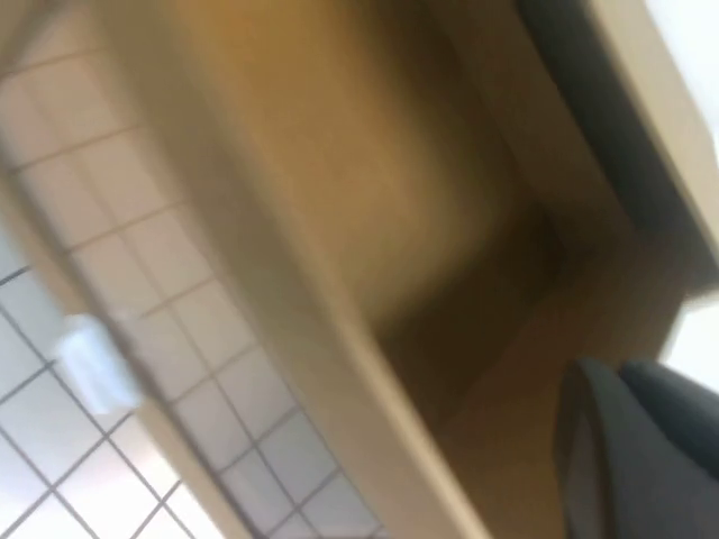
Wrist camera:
Prompt: Quick check: how far is point 636,434 from point 710,290, in millimeters? No need to be exact. Return JSON.
Response: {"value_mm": 280}

Prompt: Please tell me the depth of point 551,224 as seen from the camera. Use millimeters. No need to be exact. Return JSON.
Response: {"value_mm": 429}

Prompt: If I'm looking through this camera, how far away is point 711,431, in millimeters? No need to be exact. Return JSON.
Response: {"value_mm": 90}

Prompt: Is it point 710,290 or point 134,436 that's closer to the camera? Return JSON.
Response: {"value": "point 710,290"}

Prompt: Tell which is farther away: point 636,434 or point 25,482. Return JSON.
Response: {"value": "point 25,482"}

